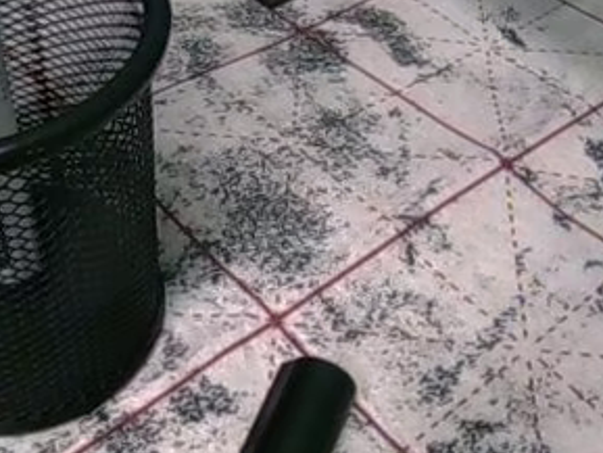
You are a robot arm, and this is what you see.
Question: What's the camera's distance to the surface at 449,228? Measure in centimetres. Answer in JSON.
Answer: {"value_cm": 26.6}

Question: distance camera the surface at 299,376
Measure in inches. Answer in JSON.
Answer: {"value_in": 8.2}

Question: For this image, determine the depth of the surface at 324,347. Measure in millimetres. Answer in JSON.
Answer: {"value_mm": 232}

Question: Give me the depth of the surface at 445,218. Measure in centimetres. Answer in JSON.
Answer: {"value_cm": 27.0}

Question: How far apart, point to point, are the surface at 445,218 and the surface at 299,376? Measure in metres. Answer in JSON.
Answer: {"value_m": 0.088}

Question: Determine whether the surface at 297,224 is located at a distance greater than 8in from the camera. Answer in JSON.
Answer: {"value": true}

